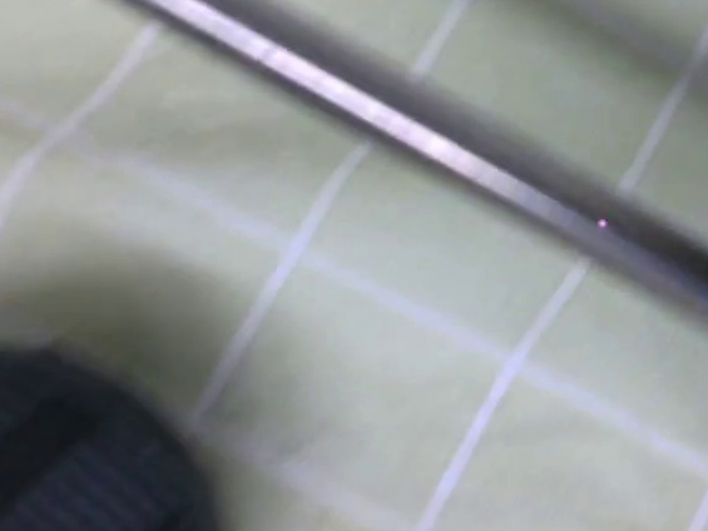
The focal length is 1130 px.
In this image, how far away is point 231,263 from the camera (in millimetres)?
215

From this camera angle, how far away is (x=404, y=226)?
21.6cm

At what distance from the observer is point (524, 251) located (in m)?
0.215

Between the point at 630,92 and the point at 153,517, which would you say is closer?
the point at 153,517

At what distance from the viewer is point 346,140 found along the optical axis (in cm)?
21.8

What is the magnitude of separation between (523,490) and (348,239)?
0.188 ft

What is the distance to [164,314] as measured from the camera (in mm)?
214

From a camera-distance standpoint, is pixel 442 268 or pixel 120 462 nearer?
pixel 120 462

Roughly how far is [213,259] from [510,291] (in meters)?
0.056

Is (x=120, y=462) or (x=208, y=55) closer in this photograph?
(x=120, y=462)

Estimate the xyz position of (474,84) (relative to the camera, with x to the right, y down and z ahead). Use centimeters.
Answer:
(2.3, -3.5, 22.1)

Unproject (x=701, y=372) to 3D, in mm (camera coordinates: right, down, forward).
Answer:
(67, 21, 213)

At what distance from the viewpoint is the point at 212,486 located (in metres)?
0.210

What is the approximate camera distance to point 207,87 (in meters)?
0.219

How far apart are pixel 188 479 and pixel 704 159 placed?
11.5 cm

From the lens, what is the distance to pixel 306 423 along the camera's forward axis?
21.2cm

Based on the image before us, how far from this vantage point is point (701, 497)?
21.0cm

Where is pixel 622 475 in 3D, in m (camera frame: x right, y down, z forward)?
(0.050, 0.040, 0.211)

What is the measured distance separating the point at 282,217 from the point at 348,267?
0.61 inches
